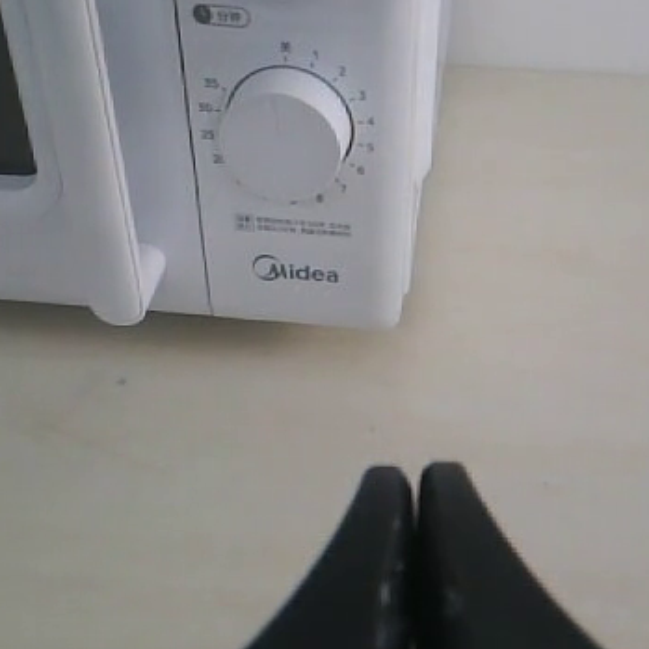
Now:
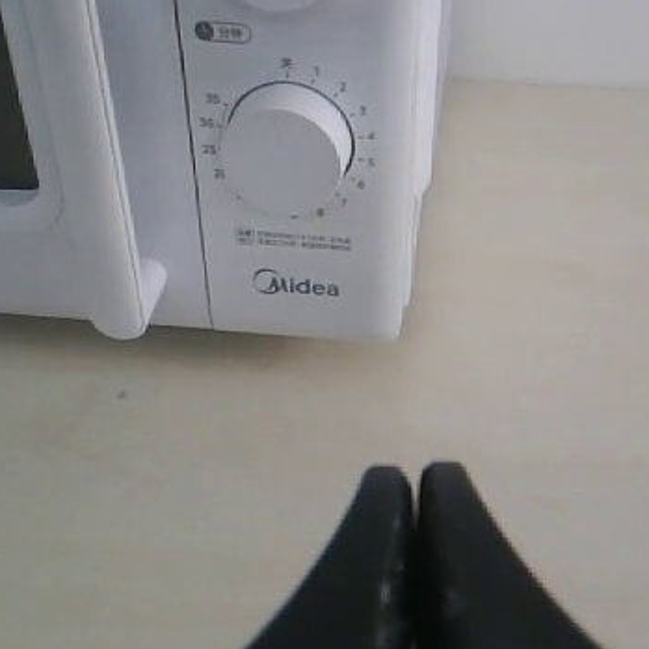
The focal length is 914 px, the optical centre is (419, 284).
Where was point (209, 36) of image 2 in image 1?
[207, 19]
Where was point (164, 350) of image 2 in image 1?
[163, 336]
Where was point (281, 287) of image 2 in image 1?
[281, 273]
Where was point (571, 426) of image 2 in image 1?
[571, 413]
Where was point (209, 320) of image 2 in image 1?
[208, 307]
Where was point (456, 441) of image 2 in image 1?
[456, 429]
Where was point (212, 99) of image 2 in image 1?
[211, 84]
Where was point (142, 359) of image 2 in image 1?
[141, 346]
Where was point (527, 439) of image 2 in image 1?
[527, 426]
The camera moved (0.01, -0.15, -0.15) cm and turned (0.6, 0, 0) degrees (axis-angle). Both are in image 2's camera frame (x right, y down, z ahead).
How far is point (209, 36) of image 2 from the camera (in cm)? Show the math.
Match in image 1: (207, 19)
Lens distortion: small
With the camera's turn undone = (207, 19) rotated by (-0.6, 0, 0) degrees = (208, 29)
Disparity in y = 29 - 36 = -7 px, too small to triangulate
Estimated depth ≈ 31.2 cm
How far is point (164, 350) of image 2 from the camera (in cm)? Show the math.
Match in image 1: (163, 336)
Lens distortion: small
With the camera's turn undone = (163, 336) rotated by (-0.6, 0, 0) degrees = (163, 346)
Disparity in y = 346 - 350 = -4 px, too small to triangulate
Estimated depth ≈ 40.4 cm
